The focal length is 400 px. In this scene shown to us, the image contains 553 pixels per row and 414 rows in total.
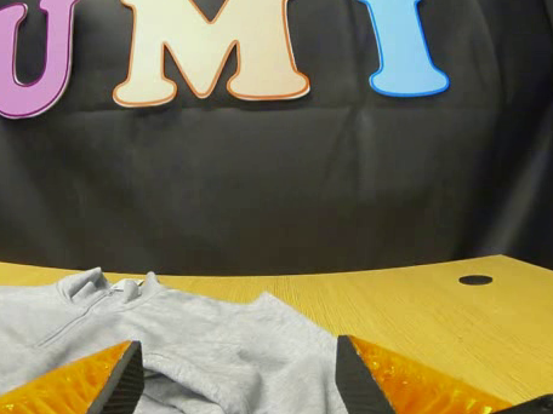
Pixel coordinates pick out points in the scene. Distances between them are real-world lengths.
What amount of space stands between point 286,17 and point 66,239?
677 millimetres

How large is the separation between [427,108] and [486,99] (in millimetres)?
150

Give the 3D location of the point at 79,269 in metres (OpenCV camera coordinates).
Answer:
(-0.399, 0.155, 0.723)

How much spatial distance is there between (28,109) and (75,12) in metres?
0.260

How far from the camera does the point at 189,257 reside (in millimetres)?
720

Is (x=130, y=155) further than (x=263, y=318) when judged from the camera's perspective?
Yes

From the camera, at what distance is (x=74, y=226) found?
2.331 feet

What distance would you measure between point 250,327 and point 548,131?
773mm

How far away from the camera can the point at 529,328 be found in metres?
0.346

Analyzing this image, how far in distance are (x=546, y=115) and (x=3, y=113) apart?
1.208 metres

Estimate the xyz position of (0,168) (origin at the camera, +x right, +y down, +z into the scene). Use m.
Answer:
(-0.599, -0.080, 0.694)

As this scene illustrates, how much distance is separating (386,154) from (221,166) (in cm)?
30.5

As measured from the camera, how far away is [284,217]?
711 millimetres

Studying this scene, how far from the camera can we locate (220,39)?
67.2 centimetres

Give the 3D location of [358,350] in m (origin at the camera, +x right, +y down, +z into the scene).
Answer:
(0.032, 0.062, 0.138)

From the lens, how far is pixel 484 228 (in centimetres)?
71.5

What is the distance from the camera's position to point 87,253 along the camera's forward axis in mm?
718

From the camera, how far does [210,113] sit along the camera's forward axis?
690mm

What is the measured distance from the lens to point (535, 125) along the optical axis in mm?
700

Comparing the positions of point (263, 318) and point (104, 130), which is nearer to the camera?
point (263, 318)
